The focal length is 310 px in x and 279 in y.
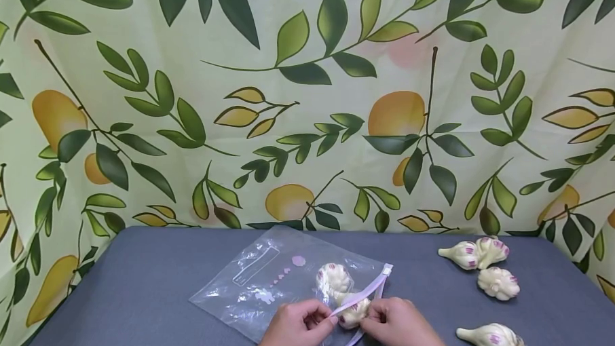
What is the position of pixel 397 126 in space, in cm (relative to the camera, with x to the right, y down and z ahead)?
(16.3, -9.4, 57.0)

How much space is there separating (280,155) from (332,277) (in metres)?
0.271

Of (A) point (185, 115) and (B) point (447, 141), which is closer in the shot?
(A) point (185, 115)

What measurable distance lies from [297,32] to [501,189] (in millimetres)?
559

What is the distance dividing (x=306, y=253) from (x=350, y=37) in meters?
0.474

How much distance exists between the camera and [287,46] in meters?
0.488

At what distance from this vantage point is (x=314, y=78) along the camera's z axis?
0.524m

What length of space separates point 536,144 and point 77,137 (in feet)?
2.806

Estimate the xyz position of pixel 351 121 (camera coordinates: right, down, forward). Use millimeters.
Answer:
(82, -107, 582)

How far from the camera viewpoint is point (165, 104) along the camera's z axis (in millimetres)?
539

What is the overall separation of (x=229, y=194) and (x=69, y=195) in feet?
0.929

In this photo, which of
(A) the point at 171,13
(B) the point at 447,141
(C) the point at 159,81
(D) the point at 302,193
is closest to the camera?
(A) the point at 171,13

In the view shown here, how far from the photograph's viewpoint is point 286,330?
0.447 m

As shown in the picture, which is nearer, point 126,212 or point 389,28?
point 389,28

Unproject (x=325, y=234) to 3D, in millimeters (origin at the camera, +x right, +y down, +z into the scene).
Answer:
(41, 160, 743)

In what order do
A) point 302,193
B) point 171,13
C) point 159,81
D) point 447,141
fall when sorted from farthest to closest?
1. point 302,193
2. point 447,141
3. point 159,81
4. point 171,13

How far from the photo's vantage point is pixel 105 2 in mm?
427

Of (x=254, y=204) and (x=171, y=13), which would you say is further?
(x=254, y=204)

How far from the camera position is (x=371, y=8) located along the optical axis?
45.7 centimetres

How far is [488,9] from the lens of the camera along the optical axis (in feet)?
1.529

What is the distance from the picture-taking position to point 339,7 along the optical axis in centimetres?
45.1

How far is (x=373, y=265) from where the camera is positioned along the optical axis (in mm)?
607

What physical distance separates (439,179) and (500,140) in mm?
140
